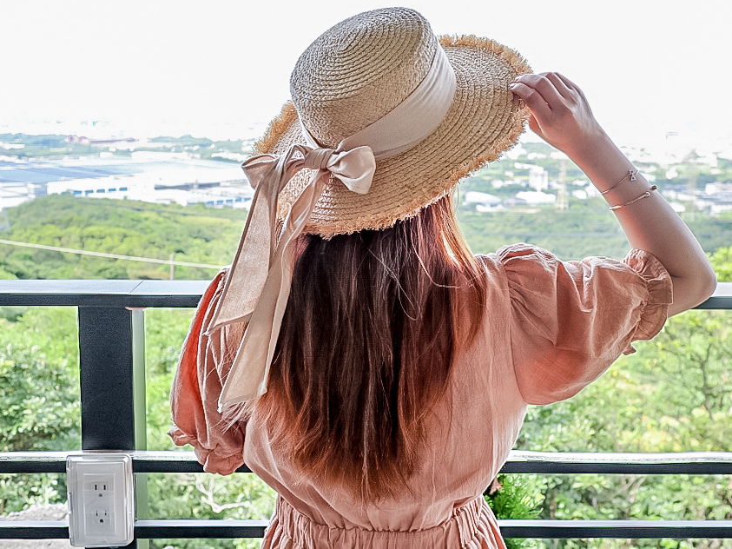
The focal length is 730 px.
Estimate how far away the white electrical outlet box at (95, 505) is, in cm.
115.3
